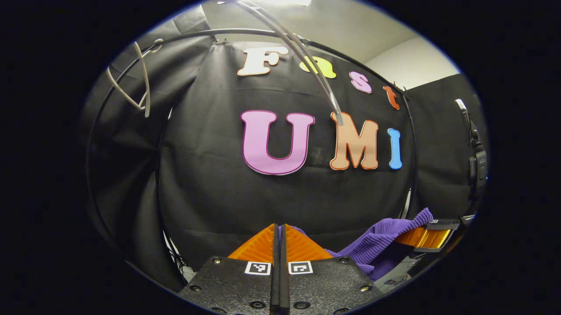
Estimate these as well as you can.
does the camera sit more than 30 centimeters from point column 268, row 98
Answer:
Yes.
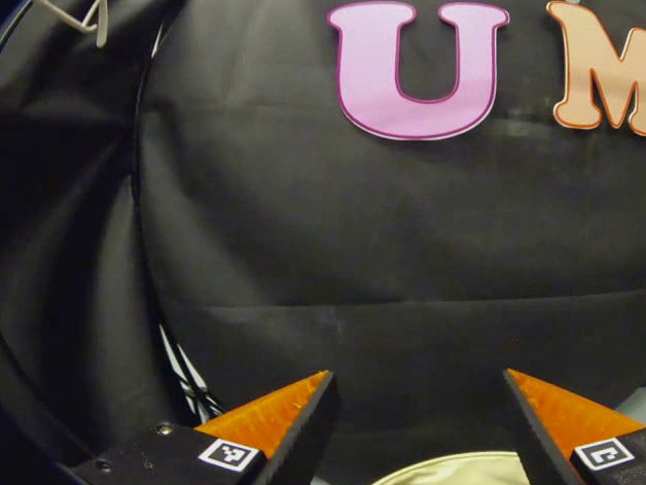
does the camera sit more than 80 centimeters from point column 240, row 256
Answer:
No.
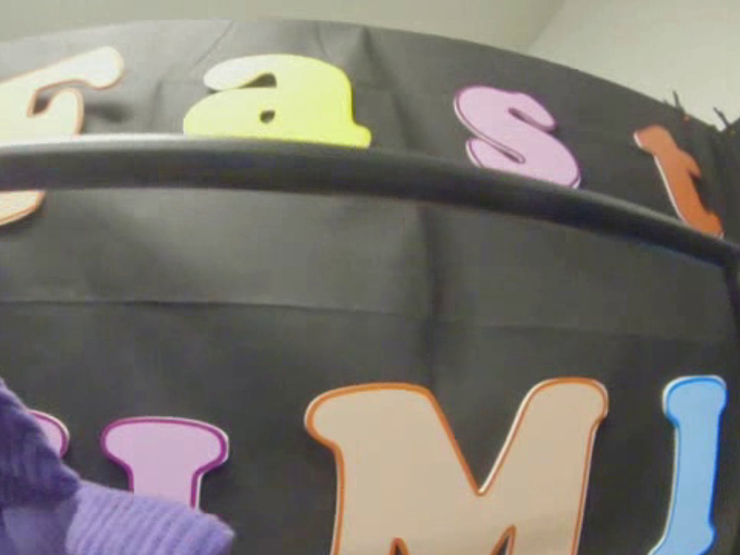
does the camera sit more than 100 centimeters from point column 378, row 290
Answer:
No.
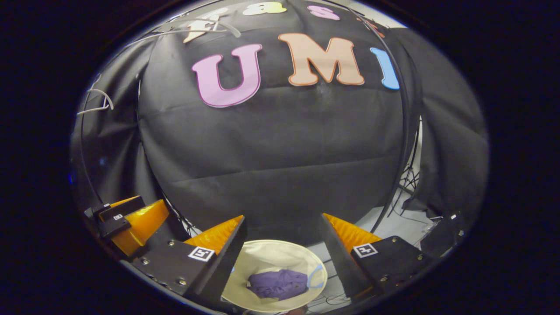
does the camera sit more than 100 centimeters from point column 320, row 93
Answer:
No.
